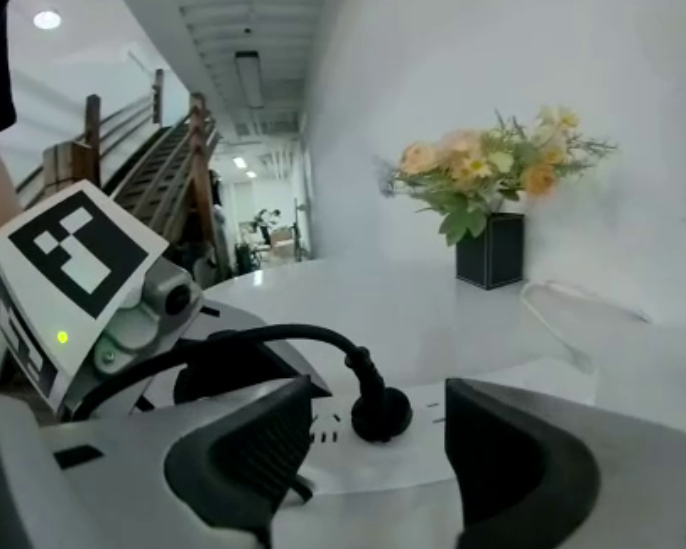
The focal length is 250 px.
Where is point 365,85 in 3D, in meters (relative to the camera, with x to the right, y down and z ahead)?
(0.088, -0.846, 0.961)

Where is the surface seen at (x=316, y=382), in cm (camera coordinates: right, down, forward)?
(-1.9, 7.7, 17.6)

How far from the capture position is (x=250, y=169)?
3243 mm

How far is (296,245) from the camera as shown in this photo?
133.55 inches

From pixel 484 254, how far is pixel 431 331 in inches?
6.89

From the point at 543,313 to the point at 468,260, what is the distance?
16.3cm

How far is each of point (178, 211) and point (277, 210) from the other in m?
1.577

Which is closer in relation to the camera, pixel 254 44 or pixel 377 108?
pixel 377 108

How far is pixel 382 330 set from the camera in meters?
0.331

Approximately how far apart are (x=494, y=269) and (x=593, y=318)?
17.2 centimetres

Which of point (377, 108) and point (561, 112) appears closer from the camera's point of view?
point (561, 112)

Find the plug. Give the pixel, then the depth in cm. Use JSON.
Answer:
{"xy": [382, 413], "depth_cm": 12.8}

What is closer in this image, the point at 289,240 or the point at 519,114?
the point at 519,114

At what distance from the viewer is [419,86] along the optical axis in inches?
23.18

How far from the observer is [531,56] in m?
0.262

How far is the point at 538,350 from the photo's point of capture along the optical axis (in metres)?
0.221

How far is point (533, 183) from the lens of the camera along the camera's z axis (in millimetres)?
213

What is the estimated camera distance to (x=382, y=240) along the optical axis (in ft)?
3.491
